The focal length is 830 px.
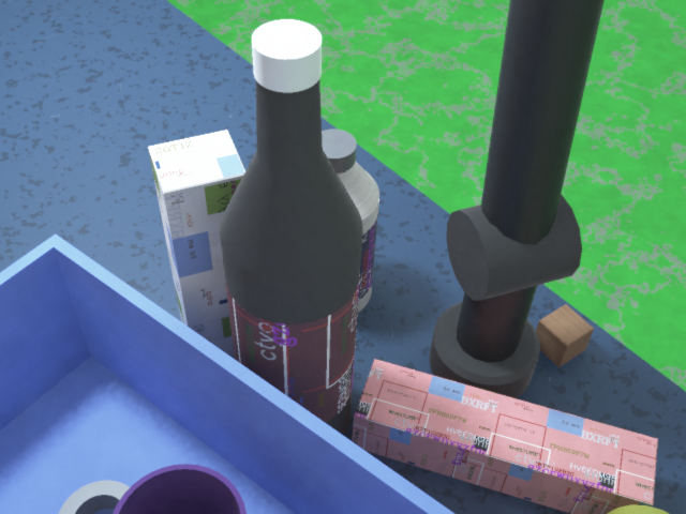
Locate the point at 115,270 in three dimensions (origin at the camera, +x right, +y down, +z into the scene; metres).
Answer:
(-0.182, 0.011, 0.659)

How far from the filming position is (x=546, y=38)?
394 mm

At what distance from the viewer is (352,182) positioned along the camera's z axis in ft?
1.812

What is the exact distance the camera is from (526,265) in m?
0.484

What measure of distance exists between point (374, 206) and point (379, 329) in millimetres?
108

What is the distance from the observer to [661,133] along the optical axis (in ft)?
7.192

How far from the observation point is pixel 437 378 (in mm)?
550

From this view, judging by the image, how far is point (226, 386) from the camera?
46.8 centimetres

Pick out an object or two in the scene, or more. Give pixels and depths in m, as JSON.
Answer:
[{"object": "cube", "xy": [563, 335], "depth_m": 0.593}, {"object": "bottle", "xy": [294, 237], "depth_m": 0.403}, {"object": "box", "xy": [503, 442], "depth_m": 0.519}]

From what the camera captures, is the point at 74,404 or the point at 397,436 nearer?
the point at 397,436

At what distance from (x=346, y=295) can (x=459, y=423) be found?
0.139 meters

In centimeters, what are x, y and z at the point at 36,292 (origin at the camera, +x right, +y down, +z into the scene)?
(-19.4, 2.3, 52.0)

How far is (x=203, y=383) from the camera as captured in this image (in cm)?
49.0

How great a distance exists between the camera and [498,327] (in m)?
0.537

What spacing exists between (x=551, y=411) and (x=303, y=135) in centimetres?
27.0

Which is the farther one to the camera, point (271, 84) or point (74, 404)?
point (74, 404)

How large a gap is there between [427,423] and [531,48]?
0.245 m
